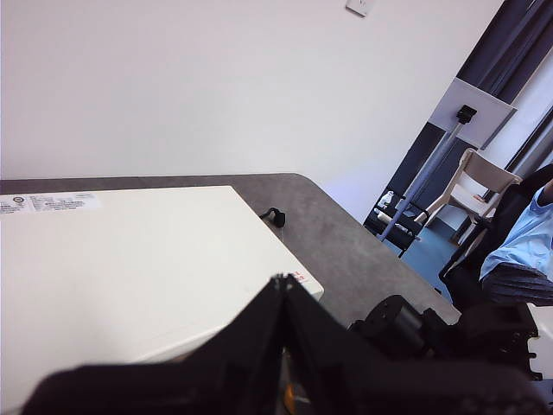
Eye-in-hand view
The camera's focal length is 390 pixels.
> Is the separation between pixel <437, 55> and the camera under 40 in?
no
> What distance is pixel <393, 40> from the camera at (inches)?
42.5
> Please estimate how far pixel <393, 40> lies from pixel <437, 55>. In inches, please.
11.0
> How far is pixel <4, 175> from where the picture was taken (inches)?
25.8
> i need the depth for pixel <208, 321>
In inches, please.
13.1
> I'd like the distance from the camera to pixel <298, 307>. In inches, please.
4.1
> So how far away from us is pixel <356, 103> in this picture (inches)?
45.6
